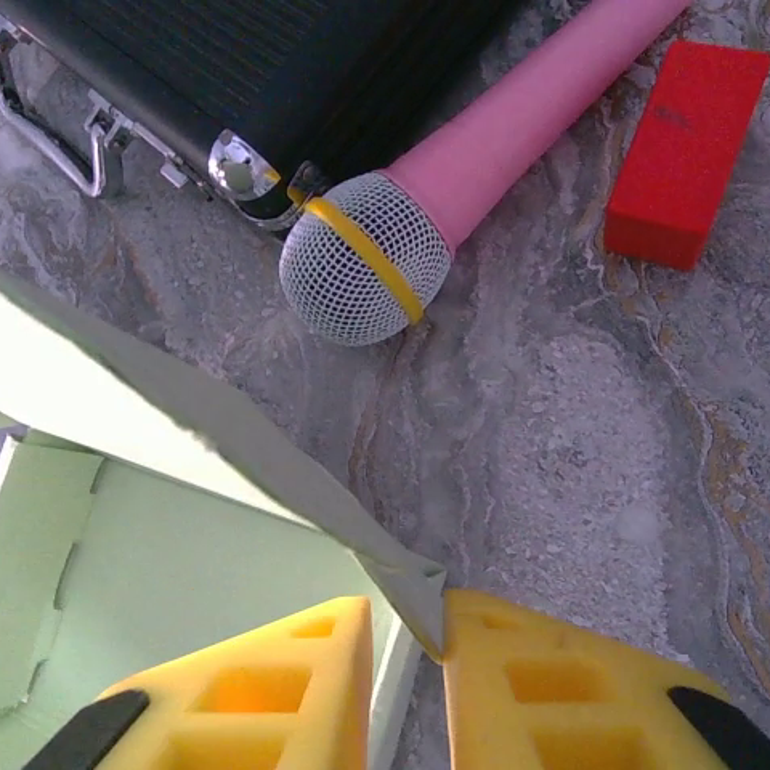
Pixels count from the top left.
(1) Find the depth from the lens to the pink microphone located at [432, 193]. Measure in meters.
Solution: 0.19 meters
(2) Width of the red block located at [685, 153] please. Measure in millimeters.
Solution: 29 millimeters
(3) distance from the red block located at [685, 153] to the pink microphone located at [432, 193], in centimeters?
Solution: 8 centimeters
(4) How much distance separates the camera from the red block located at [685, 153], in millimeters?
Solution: 182 millimeters
